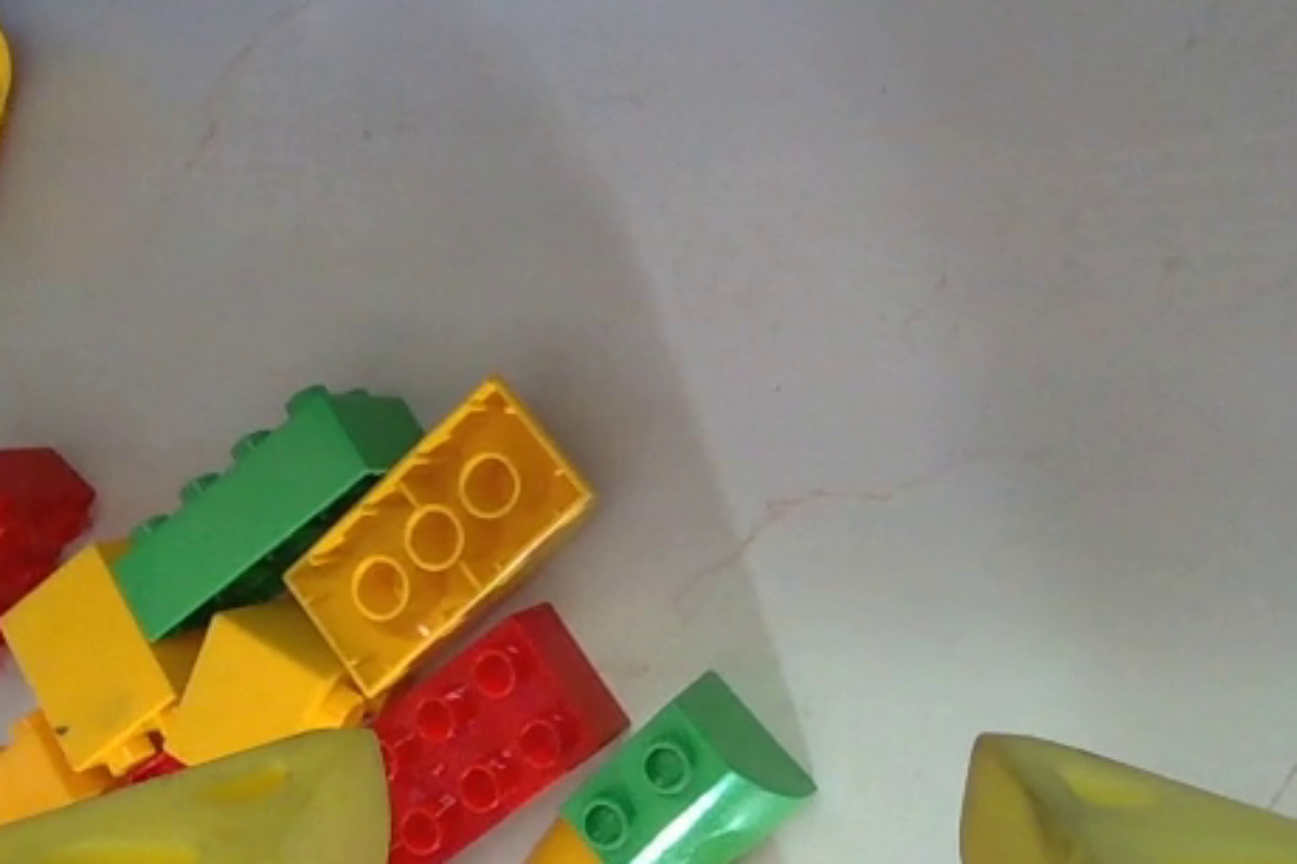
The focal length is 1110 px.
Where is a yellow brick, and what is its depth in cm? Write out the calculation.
Position in the image: (437, 538)
Opposite edges: (381, 481), (489, 600)
Size in the image = √((489 − 381)² + (600 − 481)²) = 161 px
Real size ≈ 3.4 cm
Depth = focal length × real size ÷ size in the image = 1110 × 3.4 ÷ 161 = 23.4 cm
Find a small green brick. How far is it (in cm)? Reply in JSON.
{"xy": [682, 789], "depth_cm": 19.6}
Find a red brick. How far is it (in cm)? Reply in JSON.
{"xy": [482, 738], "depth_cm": 21.9}
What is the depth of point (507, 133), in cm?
24.3
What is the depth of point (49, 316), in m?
0.278
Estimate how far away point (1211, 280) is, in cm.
20.0
